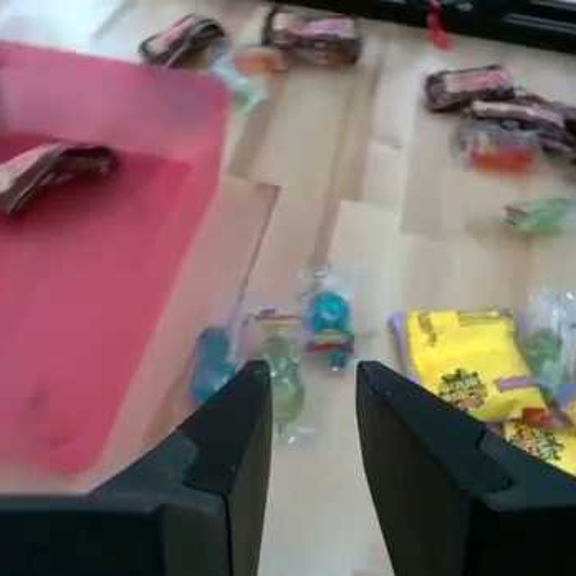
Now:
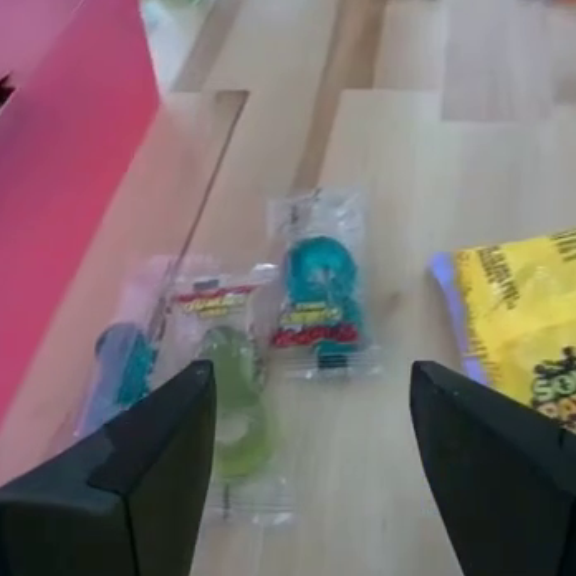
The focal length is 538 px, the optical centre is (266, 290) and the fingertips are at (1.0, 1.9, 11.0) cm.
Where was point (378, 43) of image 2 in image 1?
[364, 171]
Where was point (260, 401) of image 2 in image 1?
[300, 379]
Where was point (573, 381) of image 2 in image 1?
[459, 384]
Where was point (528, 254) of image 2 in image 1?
[443, 320]
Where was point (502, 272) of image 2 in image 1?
[428, 327]
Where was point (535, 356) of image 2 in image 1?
[442, 371]
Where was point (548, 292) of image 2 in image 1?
[450, 341]
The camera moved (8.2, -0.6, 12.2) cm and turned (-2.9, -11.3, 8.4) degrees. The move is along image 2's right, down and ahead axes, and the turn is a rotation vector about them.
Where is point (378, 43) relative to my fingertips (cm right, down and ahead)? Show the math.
Same point in image 1: (364, 171)
Lens distortion: small
With the camera's turn undone = (364, 171) rotated by (2.9, 11.3, -8.4) degrees = (459, 113)
Disparity in x = 459 - 378 = 81 px
Pixels from centre = 459 - 266 = 193 px
Depth = (focal length * move right - pixels from centre * move ahead) / disparity = (538 * 8.2 - 193 * 12.2) / 81 = (4411.6 - 2354.6) / 81 = 2057 / 81 = 25.4 cm
Right of the camera = (x - centre x) * depth / focal length = (378 - 266) * 25.4 / 538 = 5.3 cm
Down from the camera = (y - centre y) * depth / focal length = (43 - 290) * 25.4 / 538 = -11.7 cm
From the fingertips = (right, down, depth) - fingertips = (5.3, -11.7, 25.4) - (1.0, 1.9, 11.0) = (4.3, -13.6, 14.4) cm
Would closing now pinch that exact spot? no
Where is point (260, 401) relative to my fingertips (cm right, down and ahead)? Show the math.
Same point in image 1: (300, 379)
Lens distortion: small
With the camera's turn undone = (300, 379) rotated by (2.9, 11.3, -8.4) degrees = (420, 340)
Disparity in x = 420 - 260 = 160 px
Pixels from centre = 420 - 266 = 154 px
Depth = (focal length * move right - pixels from centre * move ahead) / disparity = (538 * 8.2 - 154 * 12.2) / 160 = (4411.6 - 1878.8) / 160 = 2532.8 / 160 = 15.8 cm
Right of the camera = (x - centre x) * depth / focal length = (260 - 266) * 15.8 / 538 = -0.2 cm
Down from the camera = (y - centre y) * depth / focal length = (401 - 290) * 15.8 / 538 = 3.3 cm
From the fingertips = (right, down, depth) - fingertips = (-0.2, 3.3, 15.8) - (1.0, 1.9, 11.0) = (-1.2, 1.4, 4.8) cm
Would closing now pinch that exact spot? no
